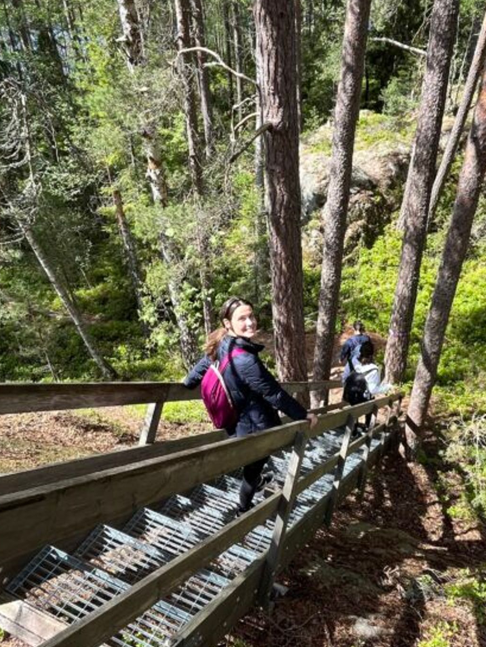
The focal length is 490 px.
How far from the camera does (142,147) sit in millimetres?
12007

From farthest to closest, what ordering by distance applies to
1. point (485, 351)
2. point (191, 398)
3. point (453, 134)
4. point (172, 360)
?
point (172, 360) > point (453, 134) > point (485, 351) > point (191, 398)

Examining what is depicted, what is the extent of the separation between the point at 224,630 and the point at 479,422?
21.7 ft

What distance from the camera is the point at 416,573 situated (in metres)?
4.53

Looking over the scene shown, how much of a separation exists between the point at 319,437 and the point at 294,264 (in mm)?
3026

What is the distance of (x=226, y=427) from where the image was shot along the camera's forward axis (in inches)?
157

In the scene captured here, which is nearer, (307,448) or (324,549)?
(324,549)

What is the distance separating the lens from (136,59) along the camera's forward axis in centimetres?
1065

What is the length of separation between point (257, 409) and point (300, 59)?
2317cm

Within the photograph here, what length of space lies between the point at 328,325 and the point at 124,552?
6.19m

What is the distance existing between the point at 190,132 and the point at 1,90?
492cm

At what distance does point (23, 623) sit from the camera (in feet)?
9.34

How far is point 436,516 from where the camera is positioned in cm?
697

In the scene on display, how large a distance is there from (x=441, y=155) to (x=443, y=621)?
15845 mm

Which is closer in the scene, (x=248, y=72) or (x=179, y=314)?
(x=179, y=314)

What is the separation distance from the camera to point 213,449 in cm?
250

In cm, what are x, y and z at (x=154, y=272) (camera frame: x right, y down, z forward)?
(-219, -130, 1268)

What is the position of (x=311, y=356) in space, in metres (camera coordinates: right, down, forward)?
(2.13, 0.98, 14.53)

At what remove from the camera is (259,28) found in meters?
4.62

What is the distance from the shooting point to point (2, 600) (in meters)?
2.95

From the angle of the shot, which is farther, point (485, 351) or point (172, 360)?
point (172, 360)

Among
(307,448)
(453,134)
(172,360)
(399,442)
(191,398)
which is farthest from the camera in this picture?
(172,360)

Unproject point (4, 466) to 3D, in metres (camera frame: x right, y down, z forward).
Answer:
(-2.48, 1.51, 5.42)
